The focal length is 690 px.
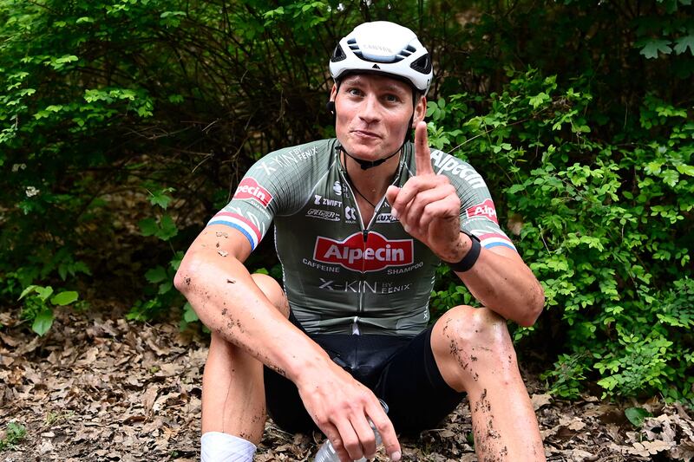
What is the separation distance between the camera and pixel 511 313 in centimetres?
243

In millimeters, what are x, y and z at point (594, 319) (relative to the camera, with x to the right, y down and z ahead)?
(1434, 512, 4020)

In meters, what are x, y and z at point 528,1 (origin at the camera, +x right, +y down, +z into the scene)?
(1.25, -1.59, 4.79)

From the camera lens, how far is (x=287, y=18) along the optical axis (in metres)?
4.23

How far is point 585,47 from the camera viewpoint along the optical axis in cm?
451

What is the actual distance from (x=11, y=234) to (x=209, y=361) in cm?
287

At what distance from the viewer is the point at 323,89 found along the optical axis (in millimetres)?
5031

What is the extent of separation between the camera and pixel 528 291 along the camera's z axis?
96.4 inches

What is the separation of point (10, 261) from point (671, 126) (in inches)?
174

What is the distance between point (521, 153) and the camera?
404 centimetres

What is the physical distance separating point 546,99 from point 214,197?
2358 millimetres

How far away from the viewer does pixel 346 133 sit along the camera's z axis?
9.48ft

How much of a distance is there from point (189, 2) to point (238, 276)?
305cm

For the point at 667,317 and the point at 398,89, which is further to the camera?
the point at 667,317

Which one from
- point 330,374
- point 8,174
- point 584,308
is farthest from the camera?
point 8,174

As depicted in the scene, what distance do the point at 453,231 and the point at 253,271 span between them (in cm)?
272

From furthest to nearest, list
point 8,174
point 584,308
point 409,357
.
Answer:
1. point 8,174
2. point 584,308
3. point 409,357

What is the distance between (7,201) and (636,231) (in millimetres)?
4015

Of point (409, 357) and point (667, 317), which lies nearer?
point (409, 357)

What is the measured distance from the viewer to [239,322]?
229 cm

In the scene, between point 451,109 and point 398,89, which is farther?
point 451,109

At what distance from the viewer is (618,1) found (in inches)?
173

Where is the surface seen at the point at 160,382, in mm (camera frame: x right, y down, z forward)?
(-1106, 902, 4125)
